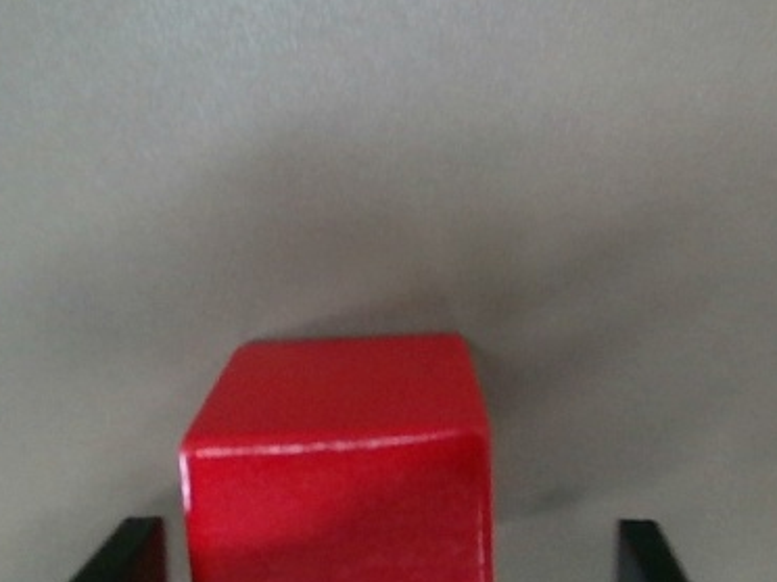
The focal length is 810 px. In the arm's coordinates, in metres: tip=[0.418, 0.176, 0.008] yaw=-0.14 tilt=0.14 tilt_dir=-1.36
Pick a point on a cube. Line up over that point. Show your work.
Cube: at (335, 520)
Spot straight below the gripper: (392, 542)
Offset right in the image ≈ -0.008 m
Offset up in the image ≈ 0.027 m
Image right, in the arm's axes = (cos(yaw), sin(yaw)) = (cos(-0.14), sin(-0.14)) = (0.990, -0.140)
Image up, in the arm's axes = (-sin(yaw), cos(yaw)) = (0.140, 0.990)
Move = offset right · image right + offset up · image up = -0.008 · (0.990, -0.140) + 0.027 · (0.140, 0.990) = (-0.004, 0.028) m
Target = tip + move = (0.418, 0.176) + (-0.004, 0.028) = (0.414, 0.204) m
Length of the move = √((-0.004)² + 0.028²) = 0.028 m
Lined up already (within 0.02 m)? 0.028 ≥ 0.02, so no
